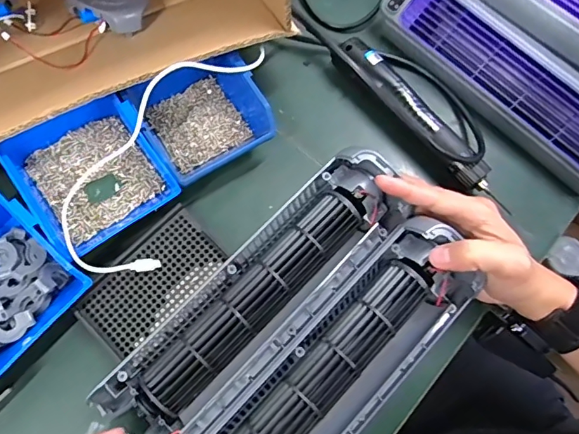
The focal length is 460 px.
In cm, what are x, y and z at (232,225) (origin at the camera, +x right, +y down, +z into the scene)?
(-5.7, 0.9, 45.0)

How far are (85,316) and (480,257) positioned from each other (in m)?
0.332

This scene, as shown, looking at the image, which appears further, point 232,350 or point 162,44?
point 162,44

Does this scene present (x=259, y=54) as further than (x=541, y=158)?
No

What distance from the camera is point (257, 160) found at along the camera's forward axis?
1.555 ft

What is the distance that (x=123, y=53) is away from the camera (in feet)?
1.507

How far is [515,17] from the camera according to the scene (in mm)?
481

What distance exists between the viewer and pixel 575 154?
47.0cm

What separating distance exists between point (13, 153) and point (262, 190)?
240 mm

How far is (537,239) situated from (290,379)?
299 mm

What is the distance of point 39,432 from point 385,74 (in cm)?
47.5

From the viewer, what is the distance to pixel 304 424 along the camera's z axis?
35.2cm

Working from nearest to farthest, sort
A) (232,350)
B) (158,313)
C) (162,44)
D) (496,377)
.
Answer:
(232,350)
(158,313)
(162,44)
(496,377)

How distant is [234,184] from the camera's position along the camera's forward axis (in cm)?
46.5

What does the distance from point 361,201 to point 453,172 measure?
0.403 ft

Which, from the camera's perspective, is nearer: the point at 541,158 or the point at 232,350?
the point at 232,350

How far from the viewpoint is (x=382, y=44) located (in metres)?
0.549

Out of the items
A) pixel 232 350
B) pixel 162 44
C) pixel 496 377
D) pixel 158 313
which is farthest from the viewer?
pixel 496 377

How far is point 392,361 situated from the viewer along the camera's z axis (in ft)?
1.439

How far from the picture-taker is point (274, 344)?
14.55 inches

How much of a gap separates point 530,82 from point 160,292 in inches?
16.32

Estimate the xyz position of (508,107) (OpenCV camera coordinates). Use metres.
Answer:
(0.222, -0.111, 0.487)

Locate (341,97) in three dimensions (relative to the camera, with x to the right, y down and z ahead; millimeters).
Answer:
(56, -131, 514)
